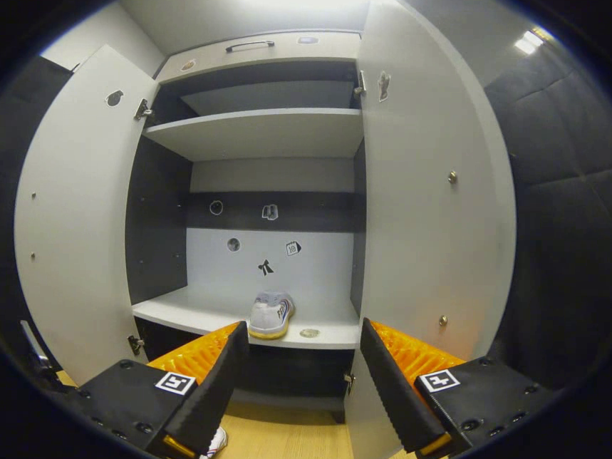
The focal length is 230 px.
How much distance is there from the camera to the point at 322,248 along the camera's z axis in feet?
1.979

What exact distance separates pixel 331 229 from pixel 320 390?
454 mm

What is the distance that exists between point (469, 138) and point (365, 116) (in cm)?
27.7

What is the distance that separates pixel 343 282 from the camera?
60.1cm

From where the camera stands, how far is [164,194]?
1.602 ft

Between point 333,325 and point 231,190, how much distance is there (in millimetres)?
476

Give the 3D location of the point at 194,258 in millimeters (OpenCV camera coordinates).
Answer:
(-331, 98, 617)

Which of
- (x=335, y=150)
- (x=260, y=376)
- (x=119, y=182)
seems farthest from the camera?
(x=335, y=150)

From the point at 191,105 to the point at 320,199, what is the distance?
1.573 ft

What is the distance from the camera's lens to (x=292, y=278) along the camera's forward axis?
0.607 meters

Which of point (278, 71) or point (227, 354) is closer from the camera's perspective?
point (227, 354)

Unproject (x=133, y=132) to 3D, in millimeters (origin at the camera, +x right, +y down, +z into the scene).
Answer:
(-349, -224, 321)

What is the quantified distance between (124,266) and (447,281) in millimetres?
511

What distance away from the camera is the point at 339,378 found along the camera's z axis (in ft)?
1.348

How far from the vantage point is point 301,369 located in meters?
0.452

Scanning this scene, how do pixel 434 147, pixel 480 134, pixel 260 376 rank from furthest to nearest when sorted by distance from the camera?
1. pixel 260 376
2. pixel 434 147
3. pixel 480 134

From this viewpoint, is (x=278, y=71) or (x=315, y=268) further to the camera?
(x=315, y=268)

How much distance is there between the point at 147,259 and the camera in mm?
433

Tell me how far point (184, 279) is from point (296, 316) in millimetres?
373

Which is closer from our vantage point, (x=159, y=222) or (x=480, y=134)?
(x=480, y=134)

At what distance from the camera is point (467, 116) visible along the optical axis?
0.092m

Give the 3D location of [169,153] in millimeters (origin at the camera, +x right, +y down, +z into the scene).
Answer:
(-349, -220, 475)

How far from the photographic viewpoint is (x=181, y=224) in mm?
583
